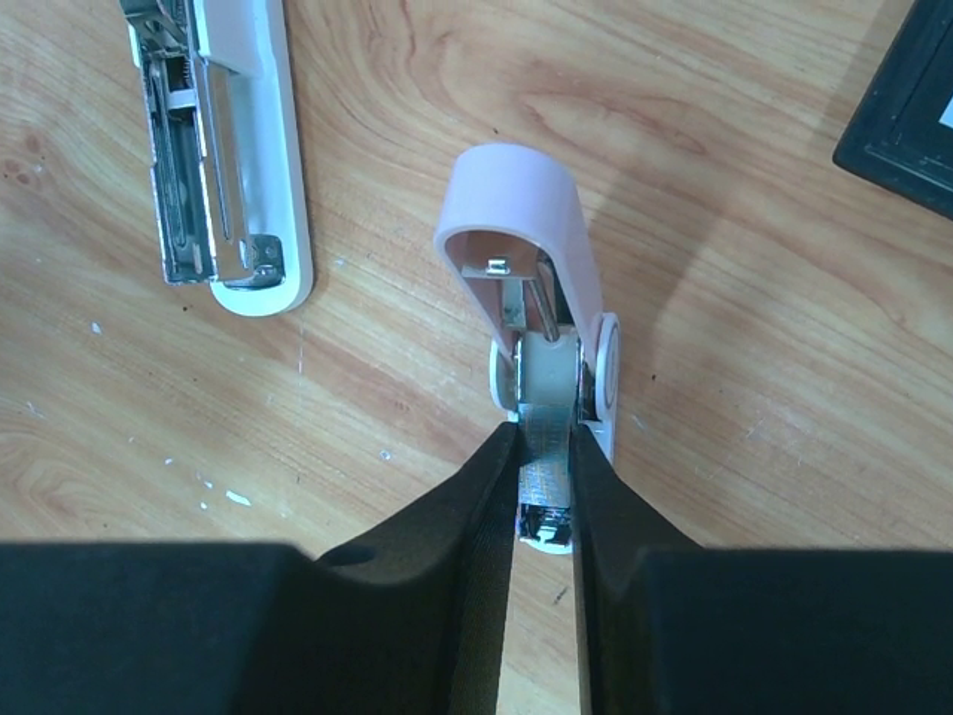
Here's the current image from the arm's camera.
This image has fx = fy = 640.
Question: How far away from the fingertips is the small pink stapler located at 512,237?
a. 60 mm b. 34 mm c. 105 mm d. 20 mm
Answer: a.

